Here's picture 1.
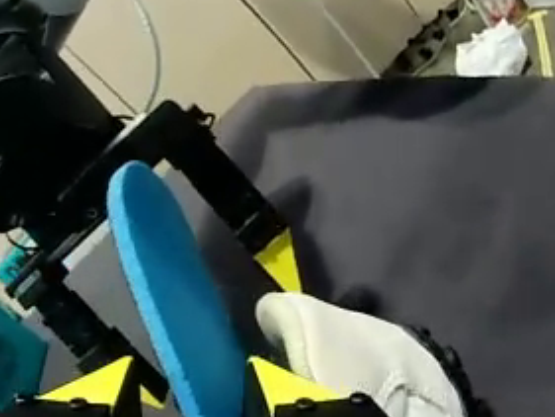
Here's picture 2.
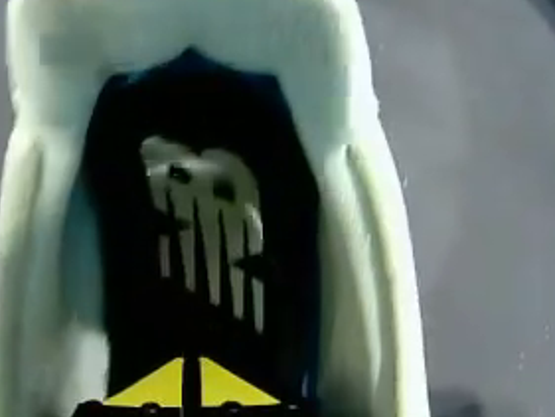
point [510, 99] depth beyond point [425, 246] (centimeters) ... 3
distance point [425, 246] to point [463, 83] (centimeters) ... 9
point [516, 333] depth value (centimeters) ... 17
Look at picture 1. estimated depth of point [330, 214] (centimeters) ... 37
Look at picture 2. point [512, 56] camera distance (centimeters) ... 21
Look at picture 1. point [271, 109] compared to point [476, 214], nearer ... point [476, 214]
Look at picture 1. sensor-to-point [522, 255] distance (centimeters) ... 20
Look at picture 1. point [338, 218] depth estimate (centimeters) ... 35
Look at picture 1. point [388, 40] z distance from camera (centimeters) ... 227
